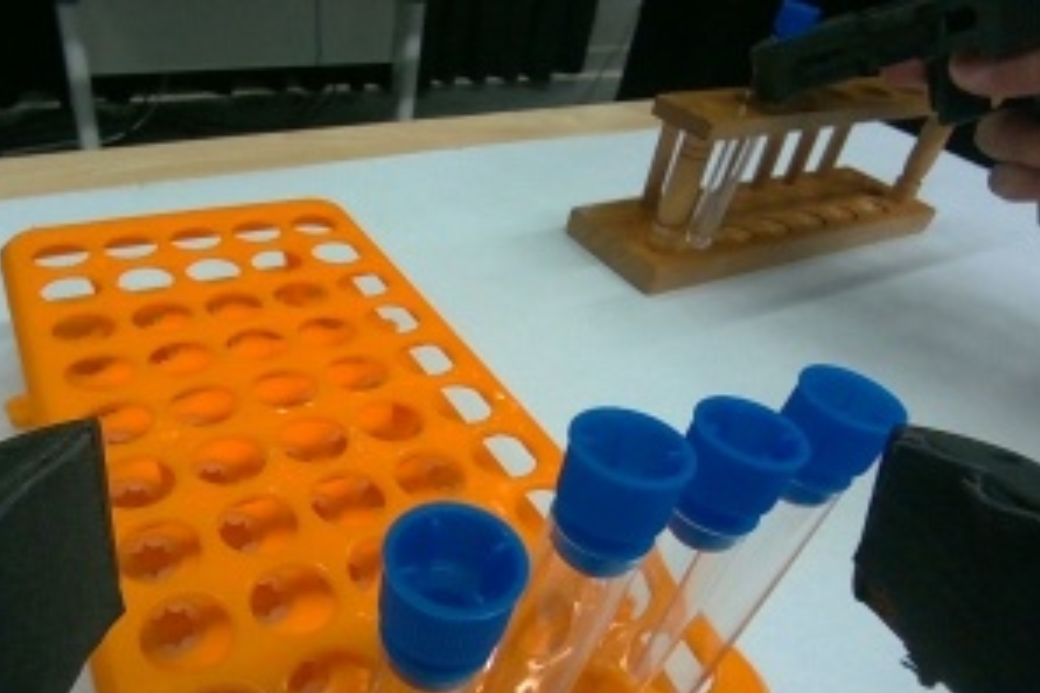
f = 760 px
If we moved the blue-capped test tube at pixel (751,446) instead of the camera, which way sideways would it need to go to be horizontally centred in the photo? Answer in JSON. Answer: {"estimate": "left"}
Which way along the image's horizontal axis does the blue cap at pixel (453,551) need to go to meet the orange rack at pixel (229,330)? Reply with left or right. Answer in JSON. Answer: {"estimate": "left"}
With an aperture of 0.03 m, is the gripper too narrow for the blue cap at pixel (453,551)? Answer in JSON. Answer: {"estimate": false}
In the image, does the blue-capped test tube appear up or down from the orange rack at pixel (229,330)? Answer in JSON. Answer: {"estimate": "down"}
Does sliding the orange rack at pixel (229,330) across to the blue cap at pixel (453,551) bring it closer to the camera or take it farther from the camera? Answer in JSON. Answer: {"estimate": "closer"}
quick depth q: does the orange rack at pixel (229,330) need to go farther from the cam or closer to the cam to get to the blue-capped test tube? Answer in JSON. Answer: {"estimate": "closer"}
